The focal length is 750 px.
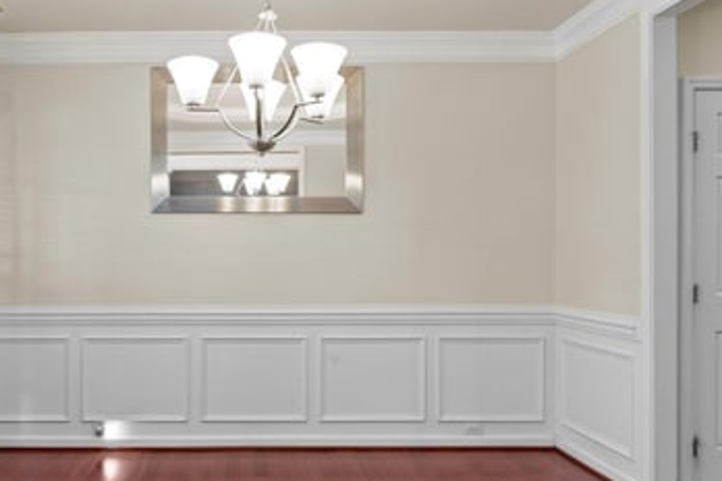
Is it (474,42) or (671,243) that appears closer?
(671,243)

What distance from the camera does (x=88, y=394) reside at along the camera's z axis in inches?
184

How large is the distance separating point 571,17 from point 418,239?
1624mm

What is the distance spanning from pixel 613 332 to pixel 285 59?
99.7 inches

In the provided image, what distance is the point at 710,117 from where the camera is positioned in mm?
4209

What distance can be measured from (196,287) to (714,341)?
9.66 ft

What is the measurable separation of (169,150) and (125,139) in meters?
0.29

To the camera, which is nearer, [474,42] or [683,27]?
[683,27]

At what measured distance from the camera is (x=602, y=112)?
4.62 meters

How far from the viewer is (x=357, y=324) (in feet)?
16.3

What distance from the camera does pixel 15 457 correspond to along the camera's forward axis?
442 cm

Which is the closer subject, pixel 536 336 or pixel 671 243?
pixel 671 243

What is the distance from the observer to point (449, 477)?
14.4 ft

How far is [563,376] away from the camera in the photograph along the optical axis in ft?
16.6

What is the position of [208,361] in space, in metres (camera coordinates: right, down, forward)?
(-1.00, 0.79, 4.81)

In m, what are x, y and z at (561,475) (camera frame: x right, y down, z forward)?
(1.12, 1.36, 4.54)

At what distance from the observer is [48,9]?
4.14 m

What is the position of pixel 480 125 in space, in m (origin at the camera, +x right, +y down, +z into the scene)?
(0.75, -0.75, 5.12)

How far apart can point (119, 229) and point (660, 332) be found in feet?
10.4

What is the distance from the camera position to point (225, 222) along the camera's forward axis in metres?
4.86

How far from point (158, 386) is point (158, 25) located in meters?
2.29
